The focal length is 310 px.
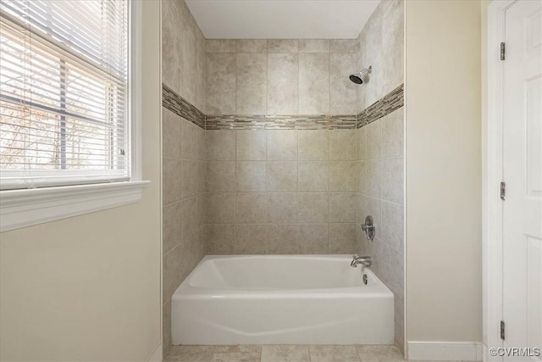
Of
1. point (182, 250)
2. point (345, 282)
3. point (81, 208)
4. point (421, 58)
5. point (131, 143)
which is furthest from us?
point (345, 282)

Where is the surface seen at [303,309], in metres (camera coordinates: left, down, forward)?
(-0.21, 0.84, 2.02)

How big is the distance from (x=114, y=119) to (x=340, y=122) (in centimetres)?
201

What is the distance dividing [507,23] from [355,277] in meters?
1.98

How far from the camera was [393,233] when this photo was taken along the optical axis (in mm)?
2059

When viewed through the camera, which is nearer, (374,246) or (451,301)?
(451,301)

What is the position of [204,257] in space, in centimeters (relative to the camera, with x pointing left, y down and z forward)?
(61, 70, 281)

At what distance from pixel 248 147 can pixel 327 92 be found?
893mm

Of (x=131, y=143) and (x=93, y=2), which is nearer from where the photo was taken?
(x=93, y=2)

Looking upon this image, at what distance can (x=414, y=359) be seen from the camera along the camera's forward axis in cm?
188

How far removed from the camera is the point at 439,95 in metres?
1.85

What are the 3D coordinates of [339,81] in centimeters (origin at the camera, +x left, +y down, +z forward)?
(-63, -92, 286)

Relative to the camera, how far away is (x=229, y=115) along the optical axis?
2857mm

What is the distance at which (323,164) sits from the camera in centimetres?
288

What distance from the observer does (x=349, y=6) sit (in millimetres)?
2330

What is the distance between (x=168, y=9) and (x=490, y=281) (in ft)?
8.31

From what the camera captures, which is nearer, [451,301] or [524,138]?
[524,138]

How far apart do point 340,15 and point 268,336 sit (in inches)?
96.6

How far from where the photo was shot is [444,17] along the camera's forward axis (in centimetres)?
185

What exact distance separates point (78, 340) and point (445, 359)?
197 cm

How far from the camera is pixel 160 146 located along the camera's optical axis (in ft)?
5.86

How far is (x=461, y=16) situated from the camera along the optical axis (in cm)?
183

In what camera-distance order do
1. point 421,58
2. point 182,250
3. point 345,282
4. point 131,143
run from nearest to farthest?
1. point 131,143
2. point 421,58
3. point 182,250
4. point 345,282
